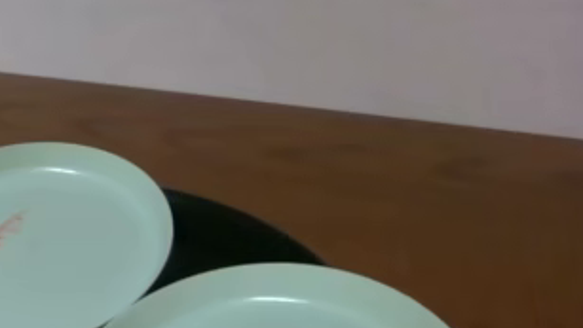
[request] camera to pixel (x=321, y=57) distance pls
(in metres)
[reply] 0.611 meters.
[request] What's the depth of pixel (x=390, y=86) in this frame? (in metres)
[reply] 0.615 meters.
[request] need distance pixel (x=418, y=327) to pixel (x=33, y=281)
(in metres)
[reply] 0.215 meters.
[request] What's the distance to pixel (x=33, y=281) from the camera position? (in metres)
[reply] 0.344 meters.
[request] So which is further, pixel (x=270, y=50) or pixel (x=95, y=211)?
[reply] Pixel (x=270, y=50).
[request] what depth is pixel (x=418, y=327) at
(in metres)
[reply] 0.323 meters.
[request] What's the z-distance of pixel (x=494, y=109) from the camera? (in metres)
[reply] 0.611 meters.
